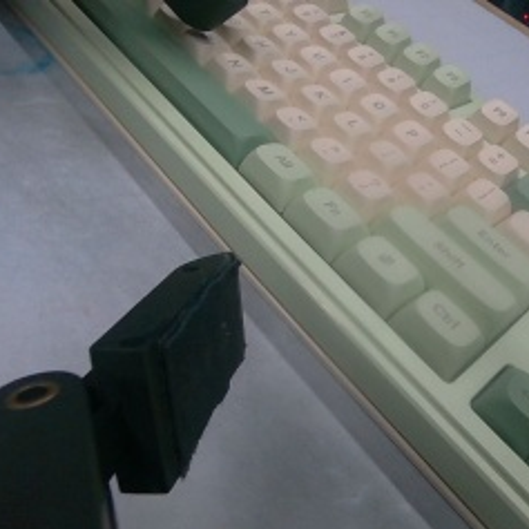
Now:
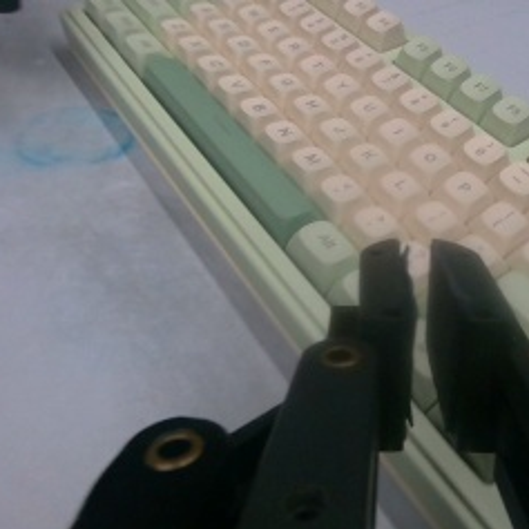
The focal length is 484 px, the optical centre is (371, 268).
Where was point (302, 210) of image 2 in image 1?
[256, 132]
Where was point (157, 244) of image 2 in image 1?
[84, 162]
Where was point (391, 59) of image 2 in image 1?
[337, 20]
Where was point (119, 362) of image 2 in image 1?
[42, 272]
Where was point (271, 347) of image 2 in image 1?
hidden
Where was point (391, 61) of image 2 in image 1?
[337, 22]
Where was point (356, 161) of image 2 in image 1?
[308, 98]
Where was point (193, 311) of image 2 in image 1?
[128, 229]
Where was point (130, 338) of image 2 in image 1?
[55, 249]
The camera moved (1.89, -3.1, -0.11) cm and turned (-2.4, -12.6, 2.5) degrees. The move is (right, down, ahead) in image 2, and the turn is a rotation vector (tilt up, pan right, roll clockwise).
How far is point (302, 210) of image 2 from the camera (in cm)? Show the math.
In image 1: (256, 132)
Lens distortion: small
Without the rotation = (256, 132) rotated by (2.4, 12.6, -2.5) degrees = (358, 117)
Parallax in y = 117 − 210 = -93 px
Pixels from centre = 117 − 268 = -151 px
Depth = (focal length × move down − pixels from centre × move ahead) / parallax = (484 × (-3.1) − (-151) × (-0.11)) / (-93) = (-1500.4 − 16.61) / (-93) = -1517.01 / (-93) = 16.3 cm
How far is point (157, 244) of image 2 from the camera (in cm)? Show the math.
In image 1: (84, 162)
Lens distortion: small
Without the rotation = (84, 162) rotated by (2.4, 12.6, -2.5) degrees = (207, 161)
Parallax in y = 161 − 244 = -83 px
Pixels from centre = 161 − 268 = -107 px
Depth = (focal length × move down − pixels from centre × move ahead) / parallax = (484 × (-3.1) − (-107) × (-0.11)) / (-83) = (-1500.4 − 11.77) / (-83) = -1512.17 / (-83) = 18.2 cm
